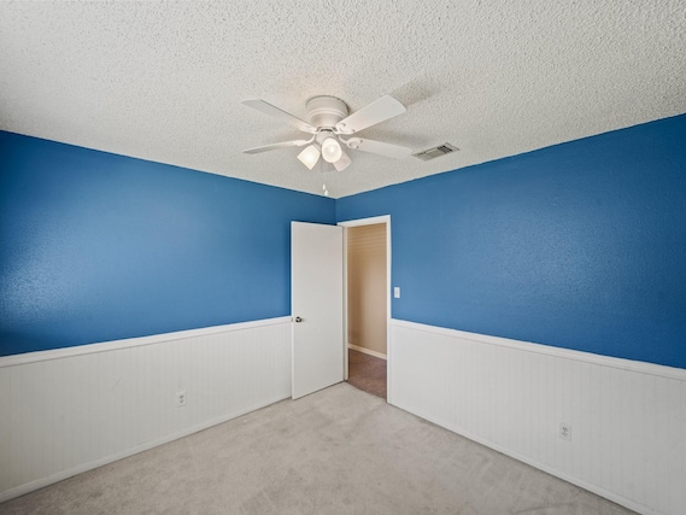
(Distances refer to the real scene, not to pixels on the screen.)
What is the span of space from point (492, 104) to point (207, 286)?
2.66 m

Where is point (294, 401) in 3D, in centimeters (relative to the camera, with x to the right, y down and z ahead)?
(-53, 158, 313)

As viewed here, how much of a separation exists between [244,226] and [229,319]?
96 centimetres

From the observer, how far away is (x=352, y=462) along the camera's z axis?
84.4 inches

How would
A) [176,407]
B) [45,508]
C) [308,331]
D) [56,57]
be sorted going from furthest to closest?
1. [308,331]
2. [176,407]
3. [45,508]
4. [56,57]

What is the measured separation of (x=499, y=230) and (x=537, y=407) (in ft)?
4.52

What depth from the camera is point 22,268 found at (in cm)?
191

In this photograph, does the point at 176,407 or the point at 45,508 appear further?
the point at 176,407

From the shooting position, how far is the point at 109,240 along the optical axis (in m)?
2.20

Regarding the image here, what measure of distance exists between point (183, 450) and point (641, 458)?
10.5ft

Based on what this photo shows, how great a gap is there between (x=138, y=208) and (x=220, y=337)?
134cm

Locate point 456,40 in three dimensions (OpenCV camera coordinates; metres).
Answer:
(0.45, -0.86, 1.13)

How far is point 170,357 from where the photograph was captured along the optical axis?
2459 mm

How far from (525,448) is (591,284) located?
1.33 m

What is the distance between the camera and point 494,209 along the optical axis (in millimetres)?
2431

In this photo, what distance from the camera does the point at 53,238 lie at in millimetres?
2000

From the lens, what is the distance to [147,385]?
2.34 metres

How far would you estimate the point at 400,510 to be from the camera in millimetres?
1728

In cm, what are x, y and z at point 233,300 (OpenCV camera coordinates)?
(-111, 44, 288)

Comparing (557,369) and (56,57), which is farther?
(557,369)

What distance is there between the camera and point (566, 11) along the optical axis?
1002 millimetres

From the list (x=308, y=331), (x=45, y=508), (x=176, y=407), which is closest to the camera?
(x=45, y=508)

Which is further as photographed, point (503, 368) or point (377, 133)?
point (503, 368)
